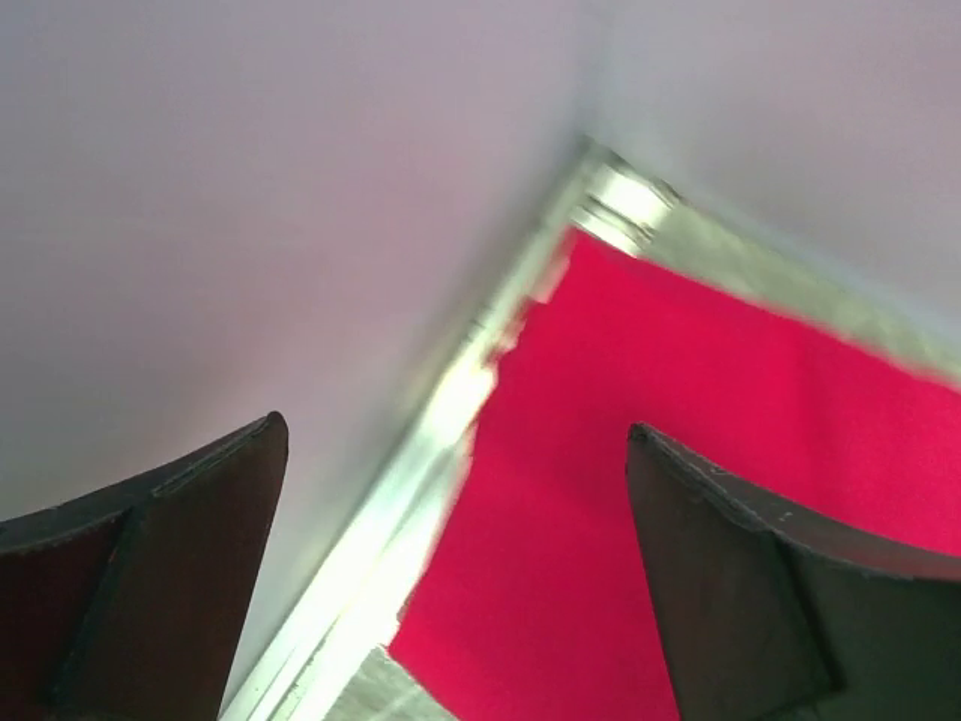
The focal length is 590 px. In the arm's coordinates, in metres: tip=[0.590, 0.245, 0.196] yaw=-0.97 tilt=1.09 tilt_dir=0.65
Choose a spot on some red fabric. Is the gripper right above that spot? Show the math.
Red fabric: at (529, 624)
Going straight down, the gripper lands at: (491, 459)
Error right in the image: about 0.017 m
Error up in the image: about -0.074 m
Image right, in the arm's axes = (cos(yaw), sin(yaw)) = (cos(-0.97), sin(-0.97)) = (0.565, -0.825)
Image up, in the arm's axes = (-sin(yaw), cos(yaw)) = (0.825, 0.565)
Move = error right * image right + error up * image up = 0.017 * (0.565, -0.825) + (-0.074) * (0.825, 0.565) = (-0.051, -0.056) m
New position = tip + move = (0.590, 0.245) + (-0.051, -0.056) = (0.539, 0.189) m
Length of the move = sqrt((-0.051)^2 + (-0.056)^2) = 0.076 m
Lined up (within 0.02 m)? 0.076 >= 0.02, so no
